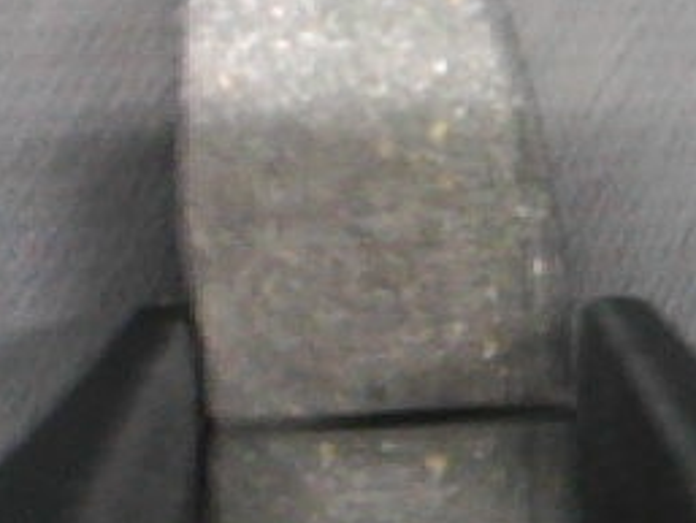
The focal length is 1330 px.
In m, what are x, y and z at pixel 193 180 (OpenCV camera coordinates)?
(-0.013, -0.007, 0.116)

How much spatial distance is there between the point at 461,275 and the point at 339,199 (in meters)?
0.012

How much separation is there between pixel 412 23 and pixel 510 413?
1.37 inches

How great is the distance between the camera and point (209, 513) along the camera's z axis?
117mm

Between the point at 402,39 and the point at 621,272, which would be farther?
the point at 621,272

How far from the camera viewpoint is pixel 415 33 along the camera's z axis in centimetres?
11.4

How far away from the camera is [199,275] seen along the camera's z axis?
0.383ft

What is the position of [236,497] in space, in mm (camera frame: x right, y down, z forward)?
(-9, 19, 117)

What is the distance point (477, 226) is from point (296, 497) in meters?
0.027

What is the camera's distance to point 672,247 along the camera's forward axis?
5.78 inches

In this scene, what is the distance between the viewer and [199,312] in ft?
0.383

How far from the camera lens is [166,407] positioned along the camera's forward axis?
104 millimetres

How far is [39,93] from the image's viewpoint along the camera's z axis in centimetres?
12.9

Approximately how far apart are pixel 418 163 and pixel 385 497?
2.8 cm

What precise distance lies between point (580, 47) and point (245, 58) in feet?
0.140

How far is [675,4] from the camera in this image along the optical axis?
140 mm

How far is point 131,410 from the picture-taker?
96 mm

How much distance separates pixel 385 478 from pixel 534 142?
0.032 m

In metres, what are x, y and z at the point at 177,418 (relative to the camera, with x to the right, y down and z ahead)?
(-0.013, 0.012, 0.107)
